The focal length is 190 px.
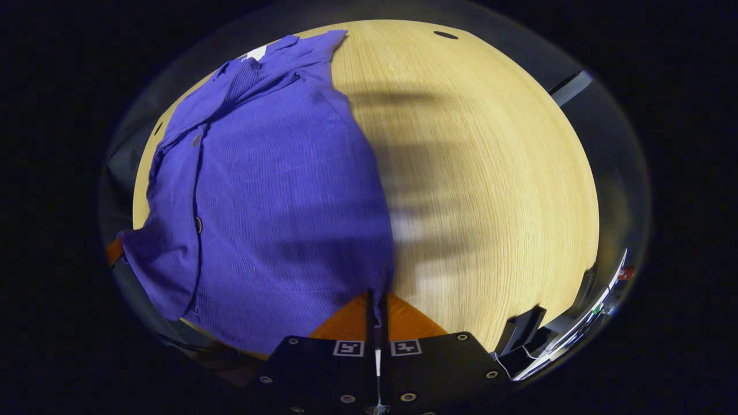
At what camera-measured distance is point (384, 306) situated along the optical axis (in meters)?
0.11

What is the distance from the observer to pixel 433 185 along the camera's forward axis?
0.14 m

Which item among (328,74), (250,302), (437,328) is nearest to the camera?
(437,328)

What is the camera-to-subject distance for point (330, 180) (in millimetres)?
137

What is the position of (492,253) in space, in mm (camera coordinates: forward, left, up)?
(131, -106, -40)

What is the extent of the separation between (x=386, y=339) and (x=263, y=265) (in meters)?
0.11

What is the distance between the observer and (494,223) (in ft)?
0.44

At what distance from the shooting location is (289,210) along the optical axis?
5.28 inches

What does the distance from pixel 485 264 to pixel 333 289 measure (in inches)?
5.03

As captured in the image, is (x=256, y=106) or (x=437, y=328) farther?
(x=256, y=106)

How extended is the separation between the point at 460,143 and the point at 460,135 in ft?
0.04

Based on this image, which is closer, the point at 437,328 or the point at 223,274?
the point at 437,328

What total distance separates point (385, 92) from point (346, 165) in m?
0.10

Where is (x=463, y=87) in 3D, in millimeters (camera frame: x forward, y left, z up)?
(149, -111, 168)

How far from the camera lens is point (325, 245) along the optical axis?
13.1cm

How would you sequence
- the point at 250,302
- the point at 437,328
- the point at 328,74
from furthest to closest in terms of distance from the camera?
the point at 328,74 → the point at 250,302 → the point at 437,328

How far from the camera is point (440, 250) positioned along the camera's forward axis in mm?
133

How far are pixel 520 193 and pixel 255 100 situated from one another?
0.31m

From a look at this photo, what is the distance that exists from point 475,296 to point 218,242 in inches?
9.57

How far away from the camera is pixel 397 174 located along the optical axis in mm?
139

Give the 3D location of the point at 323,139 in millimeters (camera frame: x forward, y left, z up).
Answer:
(141, 39, 69)

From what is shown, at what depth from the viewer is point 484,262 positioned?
0.429 feet
